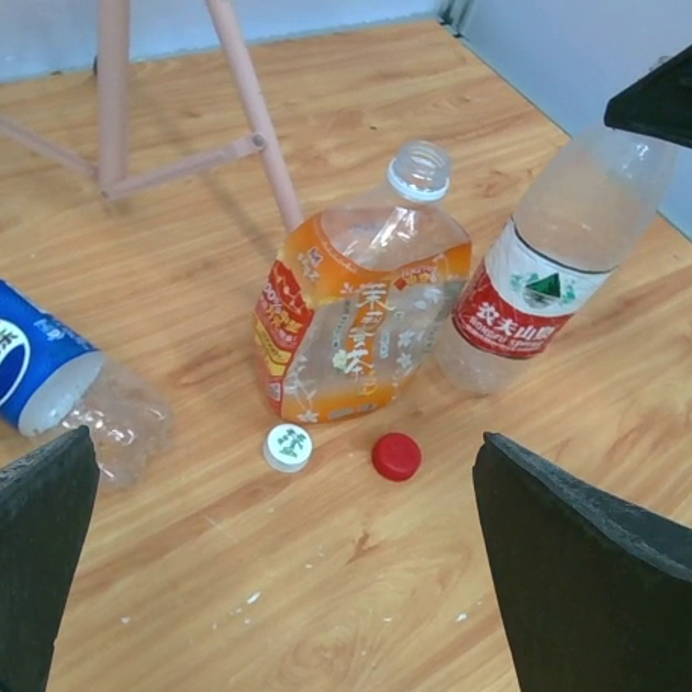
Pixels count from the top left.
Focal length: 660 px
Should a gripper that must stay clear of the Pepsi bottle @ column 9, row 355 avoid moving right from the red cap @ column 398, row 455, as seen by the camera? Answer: No
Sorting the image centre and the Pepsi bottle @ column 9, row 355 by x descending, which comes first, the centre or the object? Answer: The centre
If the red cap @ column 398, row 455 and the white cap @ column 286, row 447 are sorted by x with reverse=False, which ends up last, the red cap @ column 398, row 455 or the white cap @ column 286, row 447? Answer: The red cap
